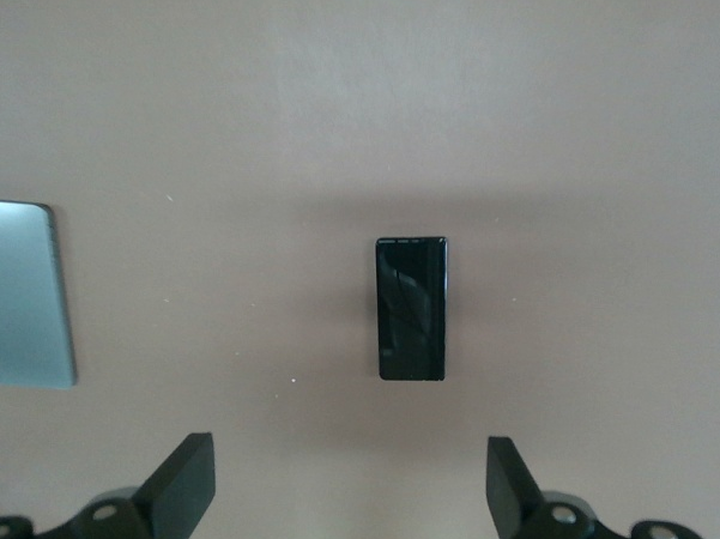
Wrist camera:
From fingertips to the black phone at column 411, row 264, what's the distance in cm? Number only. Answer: 31.3
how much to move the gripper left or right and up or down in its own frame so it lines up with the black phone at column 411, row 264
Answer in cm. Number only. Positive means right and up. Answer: 3.9, 3.9
